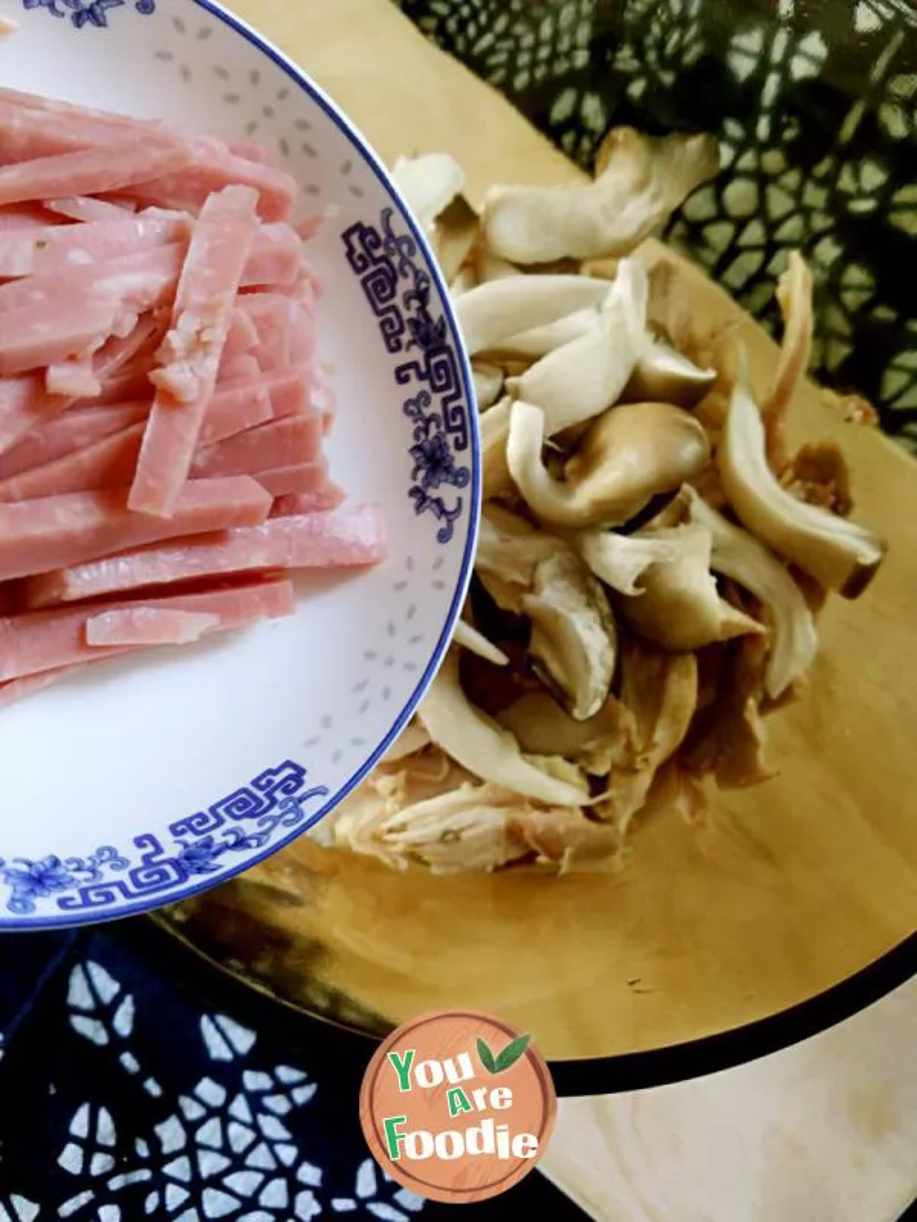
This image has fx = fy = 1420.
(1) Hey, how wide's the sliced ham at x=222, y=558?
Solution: 0.8 centimetres
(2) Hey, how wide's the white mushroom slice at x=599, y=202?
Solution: 2.3 centimetres
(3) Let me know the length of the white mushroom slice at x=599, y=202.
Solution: 5.2 centimetres
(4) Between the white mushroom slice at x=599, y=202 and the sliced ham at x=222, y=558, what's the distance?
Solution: 11.0 centimetres
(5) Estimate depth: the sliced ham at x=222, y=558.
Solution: 27.9 centimetres
